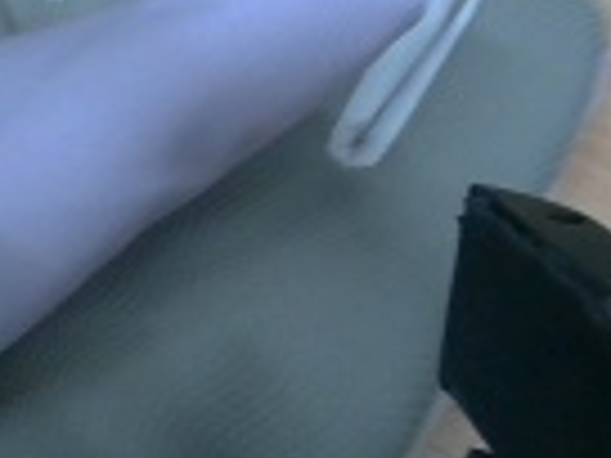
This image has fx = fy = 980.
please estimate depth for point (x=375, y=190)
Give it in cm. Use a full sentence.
The camera is separated from point (x=375, y=190) by 15.6 cm.
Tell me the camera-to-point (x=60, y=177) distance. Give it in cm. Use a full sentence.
The distance between the lens and point (x=60, y=177) is 11.4 cm.
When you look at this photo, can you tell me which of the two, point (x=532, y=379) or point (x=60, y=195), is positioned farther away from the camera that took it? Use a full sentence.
Depth comparison of point (x=532, y=379) and point (x=60, y=195): the farther is point (x=60, y=195).
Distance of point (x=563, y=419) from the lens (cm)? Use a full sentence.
The distance from the camera to point (x=563, y=419) is 8.5 cm.
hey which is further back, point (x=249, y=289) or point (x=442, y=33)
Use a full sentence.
Comparing how far point (x=249, y=289) and point (x=442, y=33) are from the camera, the farther is point (x=442, y=33).
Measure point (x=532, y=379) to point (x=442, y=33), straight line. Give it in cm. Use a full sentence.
A straight line from point (x=532, y=379) to point (x=442, y=33) would be 9.6 cm long.
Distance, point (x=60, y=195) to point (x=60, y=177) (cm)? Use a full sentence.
From point (x=60, y=195) to point (x=60, y=177) it is 0.2 cm.
